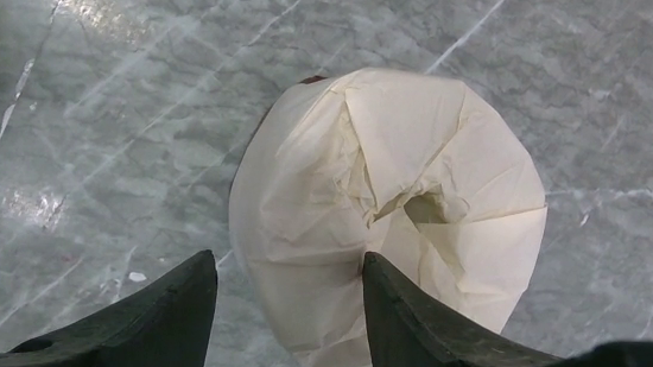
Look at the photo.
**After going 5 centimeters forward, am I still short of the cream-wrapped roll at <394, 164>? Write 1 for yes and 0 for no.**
0

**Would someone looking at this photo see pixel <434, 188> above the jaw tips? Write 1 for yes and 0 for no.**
1

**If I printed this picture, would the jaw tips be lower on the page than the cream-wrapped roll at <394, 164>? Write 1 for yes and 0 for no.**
1

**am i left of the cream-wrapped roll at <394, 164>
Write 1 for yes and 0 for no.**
1

